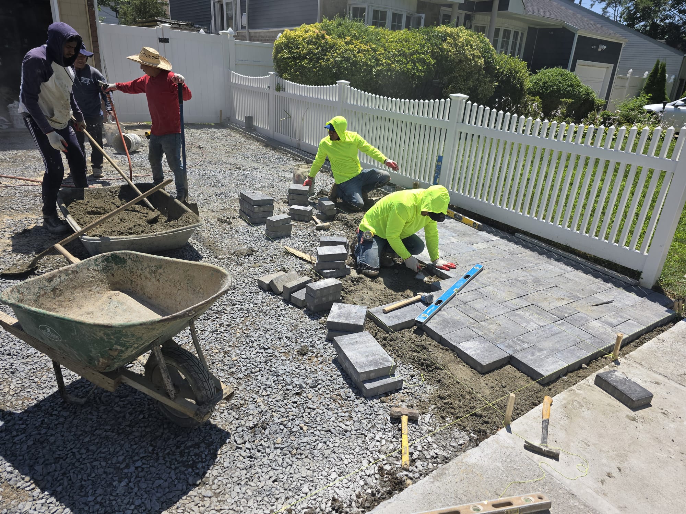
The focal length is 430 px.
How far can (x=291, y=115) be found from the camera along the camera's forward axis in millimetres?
11211

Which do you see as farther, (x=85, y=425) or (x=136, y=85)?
(x=136, y=85)

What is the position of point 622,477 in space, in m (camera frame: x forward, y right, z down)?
(2.82, 1.83, 1.45)

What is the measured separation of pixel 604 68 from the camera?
81.7 feet

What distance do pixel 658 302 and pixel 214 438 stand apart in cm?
507

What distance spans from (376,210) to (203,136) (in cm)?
852

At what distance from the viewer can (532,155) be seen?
6328mm

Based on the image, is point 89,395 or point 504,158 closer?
point 89,395

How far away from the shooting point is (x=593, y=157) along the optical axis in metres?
5.60

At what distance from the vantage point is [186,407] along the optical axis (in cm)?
265

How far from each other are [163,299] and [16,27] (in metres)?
12.6

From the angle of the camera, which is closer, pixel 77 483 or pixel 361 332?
pixel 77 483

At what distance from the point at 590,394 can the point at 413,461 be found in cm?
177

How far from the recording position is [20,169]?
27.3 feet

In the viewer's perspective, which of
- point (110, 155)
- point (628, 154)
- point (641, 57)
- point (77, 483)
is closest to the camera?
point (77, 483)

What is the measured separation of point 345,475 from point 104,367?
1.64 meters

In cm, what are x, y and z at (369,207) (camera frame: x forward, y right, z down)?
(769, 47, -88)

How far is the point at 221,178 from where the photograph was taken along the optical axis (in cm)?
859

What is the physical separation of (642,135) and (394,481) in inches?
194

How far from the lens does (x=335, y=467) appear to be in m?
2.76

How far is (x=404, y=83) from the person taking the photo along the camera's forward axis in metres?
13.3

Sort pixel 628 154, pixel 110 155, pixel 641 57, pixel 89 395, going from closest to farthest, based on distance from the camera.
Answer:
pixel 89 395 < pixel 628 154 < pixel 110 155 < pixel 641 57

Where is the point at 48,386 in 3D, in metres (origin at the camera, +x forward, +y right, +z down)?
(3.27, -2.23, 0.98)
